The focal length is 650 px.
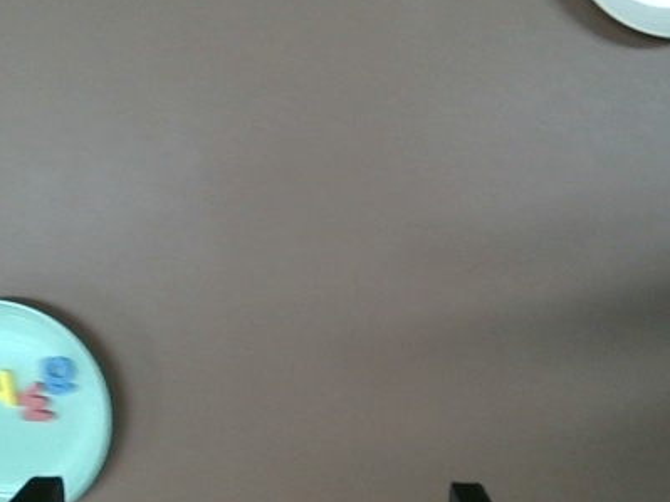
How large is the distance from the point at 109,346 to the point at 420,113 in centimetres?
33.6

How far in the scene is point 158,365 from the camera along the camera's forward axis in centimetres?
56.1

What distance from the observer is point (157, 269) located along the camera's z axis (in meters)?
0.556

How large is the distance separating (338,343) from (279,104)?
21.1 centimetres

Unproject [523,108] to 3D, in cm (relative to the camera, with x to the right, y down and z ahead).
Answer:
(15.9, -12.1, 56.7)

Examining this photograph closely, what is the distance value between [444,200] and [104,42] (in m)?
0.317

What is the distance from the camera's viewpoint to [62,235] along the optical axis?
1.803 feet

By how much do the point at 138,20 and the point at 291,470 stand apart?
0.411 metres

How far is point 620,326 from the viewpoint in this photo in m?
0.584

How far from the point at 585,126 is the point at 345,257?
0.234 meters

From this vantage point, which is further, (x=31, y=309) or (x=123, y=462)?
(x=123, y=462)

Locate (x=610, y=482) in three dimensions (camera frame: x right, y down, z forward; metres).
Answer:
(0.248, 0.210, 0.592)

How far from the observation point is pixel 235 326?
0.563 m

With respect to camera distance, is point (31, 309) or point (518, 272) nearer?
point (31, 309)

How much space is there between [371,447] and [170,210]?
273mm

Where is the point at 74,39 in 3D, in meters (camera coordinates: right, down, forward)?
(-0.220, -0.178, 0.540)

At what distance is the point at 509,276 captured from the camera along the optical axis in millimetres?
575

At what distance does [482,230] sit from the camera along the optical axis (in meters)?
0.571

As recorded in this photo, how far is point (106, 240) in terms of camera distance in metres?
0.552

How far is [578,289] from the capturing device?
1.900 feet
